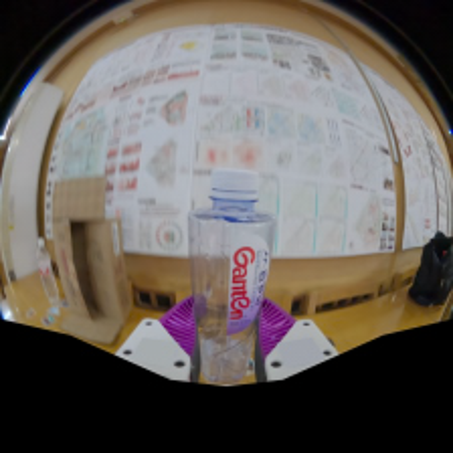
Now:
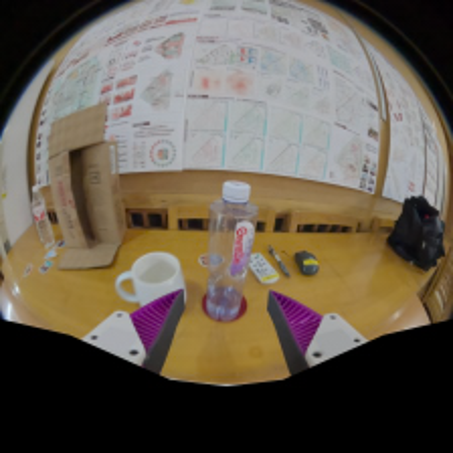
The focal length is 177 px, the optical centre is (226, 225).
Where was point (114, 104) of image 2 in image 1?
[119, 173]
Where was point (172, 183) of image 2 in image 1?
[181, 266]
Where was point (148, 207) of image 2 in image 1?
[156, 288]
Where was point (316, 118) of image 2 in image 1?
[331, 184]
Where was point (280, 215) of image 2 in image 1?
[296, 298]
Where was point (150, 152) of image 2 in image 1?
[156, 234]
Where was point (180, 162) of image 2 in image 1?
[187, 248]
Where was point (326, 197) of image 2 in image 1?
[346, 269]
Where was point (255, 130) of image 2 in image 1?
[267, 209]
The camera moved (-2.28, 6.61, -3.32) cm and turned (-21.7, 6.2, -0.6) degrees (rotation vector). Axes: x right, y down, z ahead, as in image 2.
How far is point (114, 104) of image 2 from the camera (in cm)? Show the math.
Same point in image 1: (119, 173)
Lens distortion: too large to triangulate
Depth: about 38.5 cm
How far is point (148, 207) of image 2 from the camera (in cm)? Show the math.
Same point in image 1: (156, 288)
Lens distortion: too large to triangulate
Depth: about 59.2 cm
